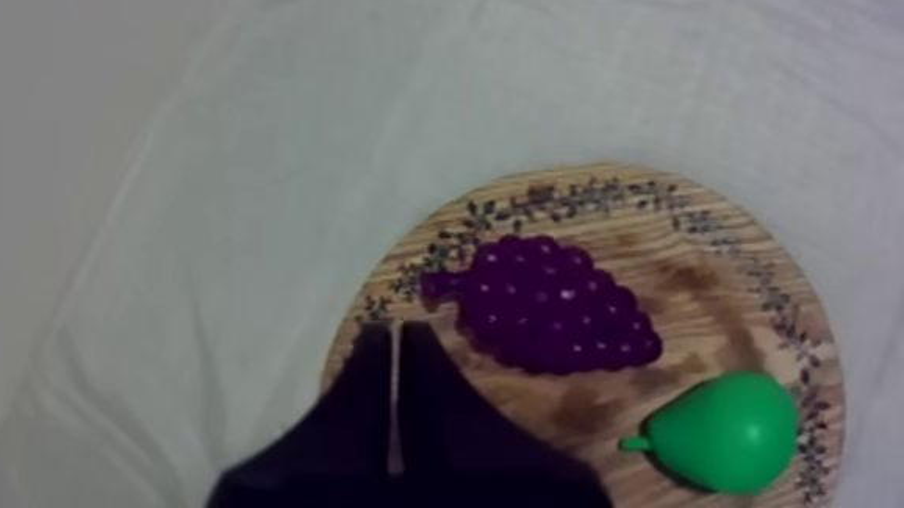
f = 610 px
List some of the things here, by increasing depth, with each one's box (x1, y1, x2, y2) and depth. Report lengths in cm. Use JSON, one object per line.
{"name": "green toy pear", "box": [621, 372, 799, 494], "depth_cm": 24.8}
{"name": "purple toy grapes", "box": [421, 236, 663, 374], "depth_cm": 30.2}
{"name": "round wooden board", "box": [322, 164, 845, 508], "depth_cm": 31.4}

